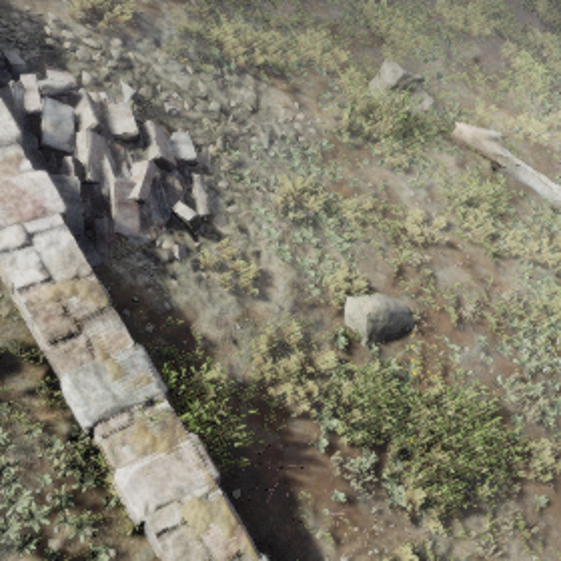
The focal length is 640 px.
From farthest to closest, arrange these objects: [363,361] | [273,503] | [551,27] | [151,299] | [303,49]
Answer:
[551,27]
[303,49]
[363,361]
[151,299]
[273,503]

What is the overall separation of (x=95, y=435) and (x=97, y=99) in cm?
496

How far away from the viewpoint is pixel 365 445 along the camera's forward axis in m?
8.15

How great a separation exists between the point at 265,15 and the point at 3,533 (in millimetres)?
10079

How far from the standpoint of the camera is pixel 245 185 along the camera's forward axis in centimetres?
1036

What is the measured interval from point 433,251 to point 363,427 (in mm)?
3612

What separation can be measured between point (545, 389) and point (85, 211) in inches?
280

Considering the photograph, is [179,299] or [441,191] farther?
[441,191]

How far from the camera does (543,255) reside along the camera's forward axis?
1105cm

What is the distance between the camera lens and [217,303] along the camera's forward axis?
8955 mm

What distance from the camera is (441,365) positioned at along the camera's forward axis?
31.0 feet

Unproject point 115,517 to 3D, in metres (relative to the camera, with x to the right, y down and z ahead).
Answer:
(-1.67, 2.49, 6.89)

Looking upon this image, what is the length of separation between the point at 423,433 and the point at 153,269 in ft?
13.6

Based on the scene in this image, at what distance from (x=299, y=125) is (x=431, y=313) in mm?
4157

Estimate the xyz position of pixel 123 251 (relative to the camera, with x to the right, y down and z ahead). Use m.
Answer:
(-1.91, -0.33, 8.66)

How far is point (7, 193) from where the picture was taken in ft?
25.4

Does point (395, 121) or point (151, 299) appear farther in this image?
point (395, 121)

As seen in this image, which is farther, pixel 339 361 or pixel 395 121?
pixel 395 121

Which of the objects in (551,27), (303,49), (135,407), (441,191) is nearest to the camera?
(135,407)

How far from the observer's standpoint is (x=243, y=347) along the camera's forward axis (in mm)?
8717

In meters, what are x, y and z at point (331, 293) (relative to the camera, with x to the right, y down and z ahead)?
(0.82, 0.22, 9.77)

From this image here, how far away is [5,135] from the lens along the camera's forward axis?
318 inches

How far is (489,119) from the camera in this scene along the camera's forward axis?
13.2m
